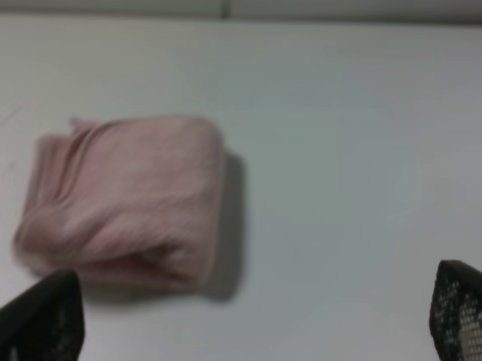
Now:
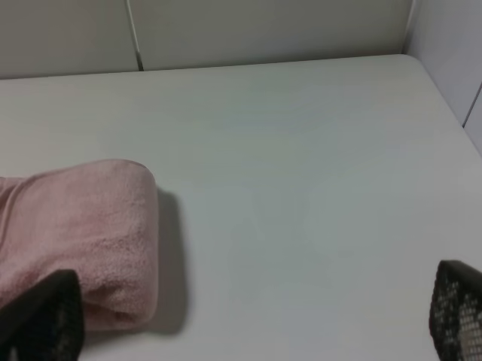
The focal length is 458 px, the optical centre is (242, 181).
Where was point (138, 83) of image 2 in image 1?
[218, 35]
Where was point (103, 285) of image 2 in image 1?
[163, 244]
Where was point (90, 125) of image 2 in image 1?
[167, 76]
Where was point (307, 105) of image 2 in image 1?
[396, 77]
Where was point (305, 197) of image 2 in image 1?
[379, 179]
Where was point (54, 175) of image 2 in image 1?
[128, 125]
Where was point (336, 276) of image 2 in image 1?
[401, 268]
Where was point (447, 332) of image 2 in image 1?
on the gripper
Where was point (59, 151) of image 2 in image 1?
[134, 99]
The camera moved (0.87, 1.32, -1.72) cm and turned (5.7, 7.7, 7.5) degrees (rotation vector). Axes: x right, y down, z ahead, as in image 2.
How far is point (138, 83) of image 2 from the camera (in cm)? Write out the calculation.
Same point in image 1: (218, 35)
Lens distortion: small
Without the rotation = (218, 35) rotated by (-5.7, -7.7, -7.5) degrees = (141, 90)
Disparity in y = 90 - 83 = 7 px, too small to triangulate
Estimated depth: about 65.9 cm
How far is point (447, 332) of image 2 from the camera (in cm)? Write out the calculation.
Same point in image 1: it moves with the camera, so can't triangulate
Estimated depth: about 9.9 cm
